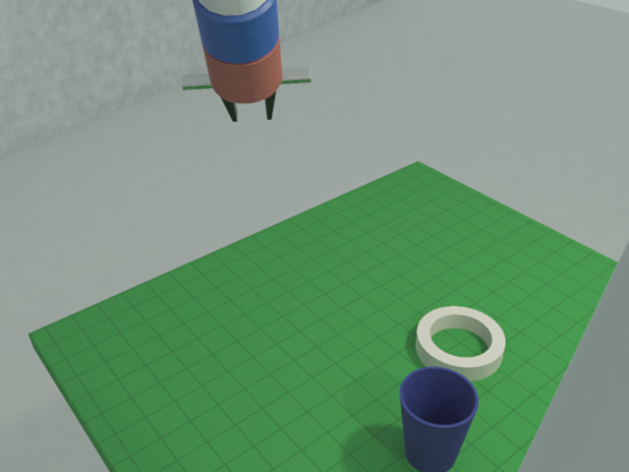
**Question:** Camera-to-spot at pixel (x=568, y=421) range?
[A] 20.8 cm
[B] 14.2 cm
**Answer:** [A]

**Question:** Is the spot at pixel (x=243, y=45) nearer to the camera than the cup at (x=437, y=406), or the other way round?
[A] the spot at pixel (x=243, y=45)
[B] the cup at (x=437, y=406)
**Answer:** [A]

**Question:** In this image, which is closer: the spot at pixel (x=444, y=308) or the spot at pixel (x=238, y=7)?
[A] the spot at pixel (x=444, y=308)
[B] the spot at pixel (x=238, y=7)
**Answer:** [B]

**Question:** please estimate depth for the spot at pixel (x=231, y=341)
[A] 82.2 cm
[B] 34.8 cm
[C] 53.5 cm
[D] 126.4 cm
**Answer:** [A]

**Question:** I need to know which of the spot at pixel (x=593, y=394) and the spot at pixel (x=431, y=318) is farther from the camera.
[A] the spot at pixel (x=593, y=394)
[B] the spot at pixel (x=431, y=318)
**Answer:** [B]

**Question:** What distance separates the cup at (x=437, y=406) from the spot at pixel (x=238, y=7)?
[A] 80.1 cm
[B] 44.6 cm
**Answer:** [B]

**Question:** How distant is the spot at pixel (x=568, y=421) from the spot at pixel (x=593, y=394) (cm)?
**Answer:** 1.9 cm

